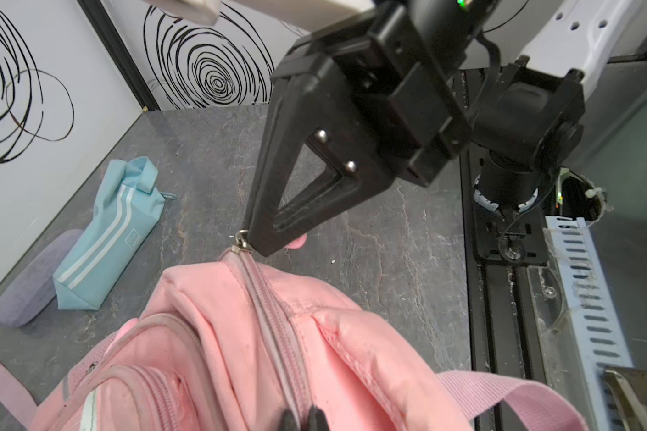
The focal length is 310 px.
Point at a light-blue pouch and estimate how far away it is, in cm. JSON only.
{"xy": [127, 209], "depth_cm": 46.9}
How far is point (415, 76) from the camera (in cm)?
11.2
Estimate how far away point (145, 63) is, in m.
0.74
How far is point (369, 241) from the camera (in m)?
0.41
